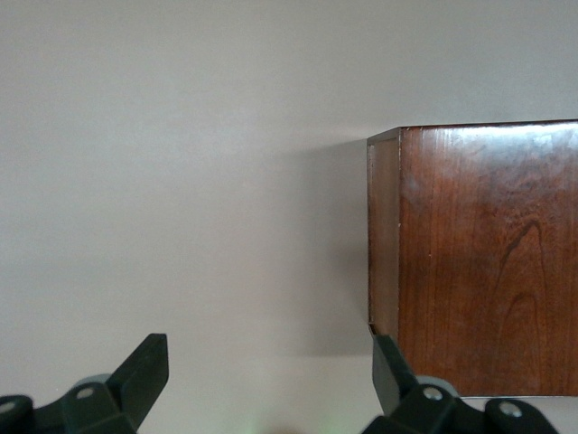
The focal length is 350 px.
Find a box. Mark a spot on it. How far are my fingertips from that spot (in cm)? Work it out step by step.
Where the fingertips would meet: at (269, 353), depth ≈ 16.4 cm
Box: at (488, 253), depth ≈ 41.5 cm
Forward = object depth - fingertip depth = 41.5 - 16.4 = 25.1 cm
Right of the fingertips ≈ 24.4 cm
Down from the fingertips ≈ -2.3 cm
Total distance = √(forward² + right² + down²) = √(25.1² + 24.4² + (-2.3)²) = 35.1 cm
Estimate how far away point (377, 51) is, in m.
0.58
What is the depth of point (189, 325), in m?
0.67
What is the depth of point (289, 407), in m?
0.69
